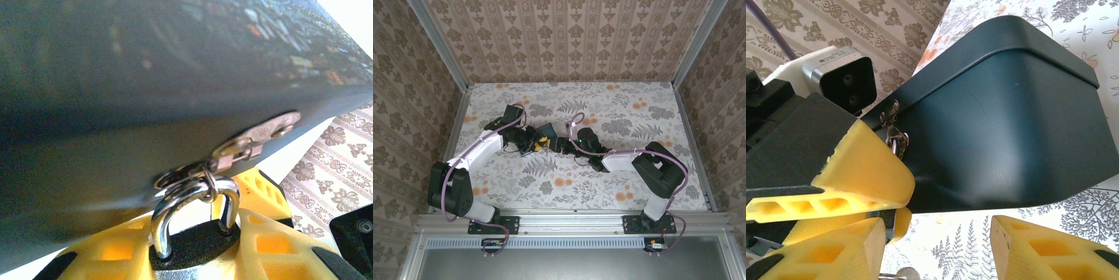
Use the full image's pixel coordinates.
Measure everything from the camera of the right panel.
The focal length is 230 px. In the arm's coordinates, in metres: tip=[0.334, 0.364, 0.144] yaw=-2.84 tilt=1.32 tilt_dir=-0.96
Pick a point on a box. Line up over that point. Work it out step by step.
Box: pixel (1008, 116)
Where the gripper would land: (1076, 270)
Error right in the picture ~ 0.046 m (measured parallel to the ground, though from here the point appears left of the landing spot)
Error up in the picture ~ 0.026 m
Picture right, in the arm's axes = (cos(yaw), sin(yaw)) = (cos(-2.84), sin(-2.84)) = (-0.955, -0.297)
Picture up, in the arm's axes = (-sin(yaw), cos(yaw)) = (0.297, -0.955)
Move = error right * picture right + error up * picture up = 0.046 * (-0.955, -0.297) + 0.026 * (0.297, -0.955) = (-0.036, -0.038) m
Goal = tip + move = (0.334, 0.364) + (-0.036, -0.038) = (0.298, 0.326) m
Distance to move = sqrt((-0.036)**2 + (-0.038)**2) = 0.052 m
Lined up already (within 0.02 m)? 0.052 >= 0.02, so no
